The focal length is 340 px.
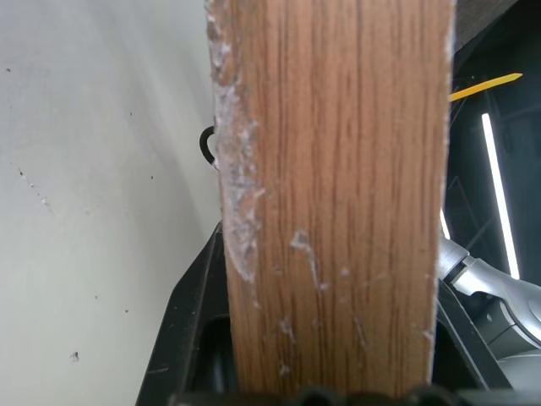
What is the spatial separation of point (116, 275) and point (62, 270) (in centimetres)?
3.2

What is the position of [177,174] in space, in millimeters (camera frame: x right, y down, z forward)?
(-71, -23, 255)

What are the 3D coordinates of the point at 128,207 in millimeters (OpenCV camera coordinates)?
(-82, 2, 192)

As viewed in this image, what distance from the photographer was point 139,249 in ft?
0.64

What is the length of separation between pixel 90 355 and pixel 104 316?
0.060 feet

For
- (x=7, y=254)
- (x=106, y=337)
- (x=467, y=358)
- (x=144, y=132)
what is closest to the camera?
(x=467, y=358)

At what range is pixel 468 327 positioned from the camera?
0.07 meters

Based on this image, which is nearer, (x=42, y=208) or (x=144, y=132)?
(x=42, y=208)

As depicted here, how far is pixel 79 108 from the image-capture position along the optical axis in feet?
0.56

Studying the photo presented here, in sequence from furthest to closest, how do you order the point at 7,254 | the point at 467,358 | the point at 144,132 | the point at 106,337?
the point at 144,132, the point at 106,337, the point at 7,254, the point at 467,358

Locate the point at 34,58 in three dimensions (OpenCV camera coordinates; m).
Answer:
(-0.107, -0.066, 0.149)

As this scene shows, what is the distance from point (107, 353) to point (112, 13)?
0.20 meters

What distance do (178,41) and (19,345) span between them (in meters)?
0.27

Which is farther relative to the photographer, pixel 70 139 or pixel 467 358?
pixel 70 139

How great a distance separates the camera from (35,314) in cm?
12.6

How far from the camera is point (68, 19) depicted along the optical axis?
175 millimetres

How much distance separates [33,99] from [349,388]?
0.545 ft

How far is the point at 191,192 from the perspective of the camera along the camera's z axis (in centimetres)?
27.0

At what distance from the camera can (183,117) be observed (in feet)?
0.93

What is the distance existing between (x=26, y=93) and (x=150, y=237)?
99 mm

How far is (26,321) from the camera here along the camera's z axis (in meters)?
0.12

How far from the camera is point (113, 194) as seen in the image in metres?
0.18

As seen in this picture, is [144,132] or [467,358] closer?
[467,358]
